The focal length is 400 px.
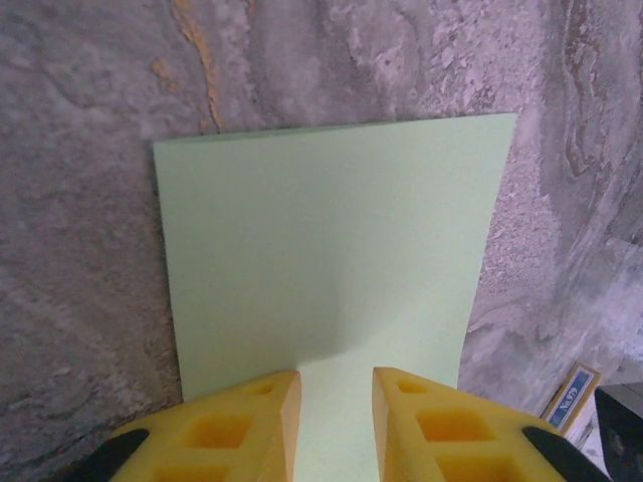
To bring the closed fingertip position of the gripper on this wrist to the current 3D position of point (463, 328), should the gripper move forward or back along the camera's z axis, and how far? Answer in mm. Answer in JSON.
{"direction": "forward", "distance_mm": 47}

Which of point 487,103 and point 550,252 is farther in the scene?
point 550,252

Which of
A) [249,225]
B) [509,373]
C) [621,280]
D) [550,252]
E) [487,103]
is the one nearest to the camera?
[249,225]

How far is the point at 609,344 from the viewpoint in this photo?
0.381 meters

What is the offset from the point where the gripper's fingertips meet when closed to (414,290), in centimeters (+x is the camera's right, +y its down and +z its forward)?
(2.3, -2.2, 1.5)

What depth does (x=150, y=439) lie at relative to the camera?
61mm

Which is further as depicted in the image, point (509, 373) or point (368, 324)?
point (509, 373)

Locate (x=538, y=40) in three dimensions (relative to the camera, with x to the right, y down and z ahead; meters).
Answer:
(0.055, -0.053, 0.102)

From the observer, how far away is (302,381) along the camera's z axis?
0.093 meters

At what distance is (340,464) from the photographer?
121 mm

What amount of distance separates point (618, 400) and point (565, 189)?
0.286 feet

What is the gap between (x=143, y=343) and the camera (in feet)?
0.209

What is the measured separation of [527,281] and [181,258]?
0.500 ft

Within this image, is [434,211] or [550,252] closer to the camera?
[434,211]

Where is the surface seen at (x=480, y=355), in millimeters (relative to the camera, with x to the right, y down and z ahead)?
(65, 48, 165)

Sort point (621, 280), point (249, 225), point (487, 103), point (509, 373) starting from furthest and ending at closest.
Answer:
point (621, 280) > point (509, 373) > point (487, 103) > point (249, 225)

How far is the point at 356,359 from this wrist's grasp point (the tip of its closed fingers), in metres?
0.013

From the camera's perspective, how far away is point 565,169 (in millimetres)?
146

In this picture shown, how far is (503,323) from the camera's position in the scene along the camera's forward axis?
0.552 ft

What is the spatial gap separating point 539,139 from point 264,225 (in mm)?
99

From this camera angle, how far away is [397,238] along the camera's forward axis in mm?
94

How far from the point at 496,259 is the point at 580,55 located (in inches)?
2.70

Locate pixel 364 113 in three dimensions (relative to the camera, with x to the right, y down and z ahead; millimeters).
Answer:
(7, -24, 75)

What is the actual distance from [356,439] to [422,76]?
10.4cm

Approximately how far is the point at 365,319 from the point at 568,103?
0.099 meters

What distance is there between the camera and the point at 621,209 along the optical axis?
0.219m

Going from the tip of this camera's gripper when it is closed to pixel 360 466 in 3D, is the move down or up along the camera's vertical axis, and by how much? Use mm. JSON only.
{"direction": "down", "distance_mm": 40}
